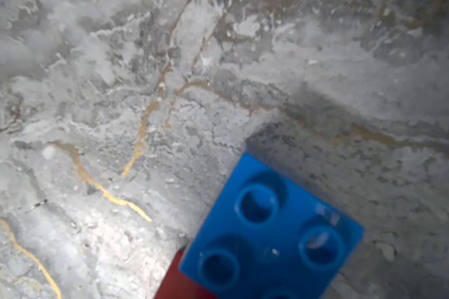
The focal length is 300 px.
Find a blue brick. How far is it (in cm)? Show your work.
Location: (269, 250)
Edge pixels: (210, 211), (327, 286)
Size in the image = √((327 - 210)² + (286 - 211)²) = 139 px
Actual size ≈ 3.1 cm
Depth = focal length · actual size / size in the image = 300 · 3.1 / 139 = 6.7 cm
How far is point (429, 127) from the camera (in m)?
0.098
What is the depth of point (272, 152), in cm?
10.5
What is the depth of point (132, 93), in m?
0.109
